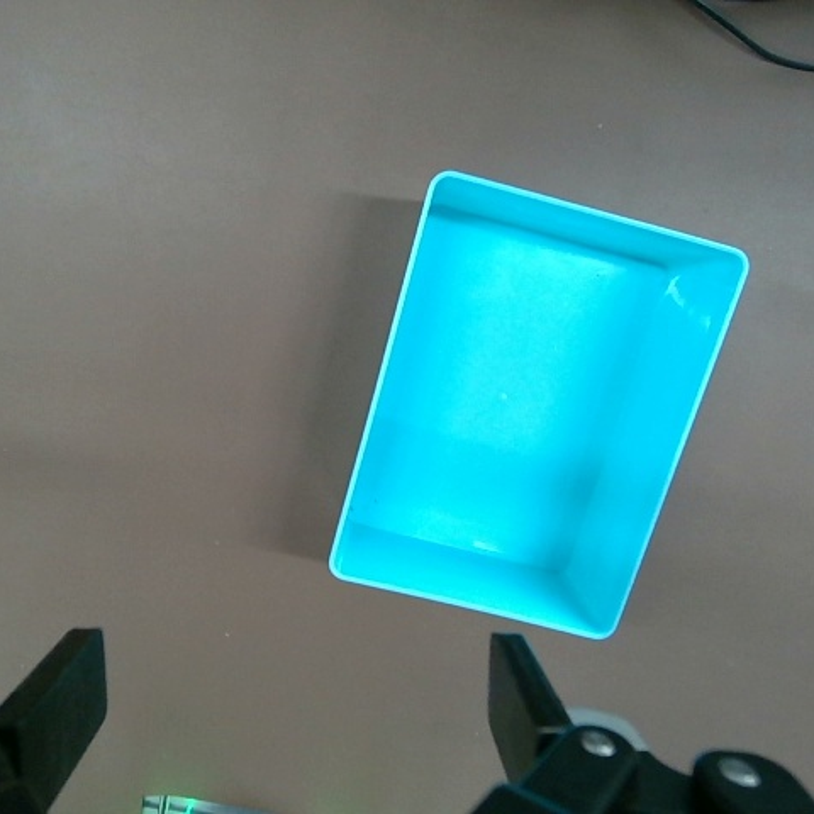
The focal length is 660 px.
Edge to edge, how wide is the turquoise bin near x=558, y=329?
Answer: 0.250 m.
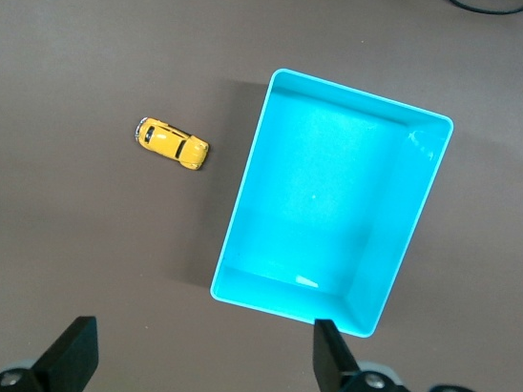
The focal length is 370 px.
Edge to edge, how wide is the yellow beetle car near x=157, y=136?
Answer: 0.044 m.
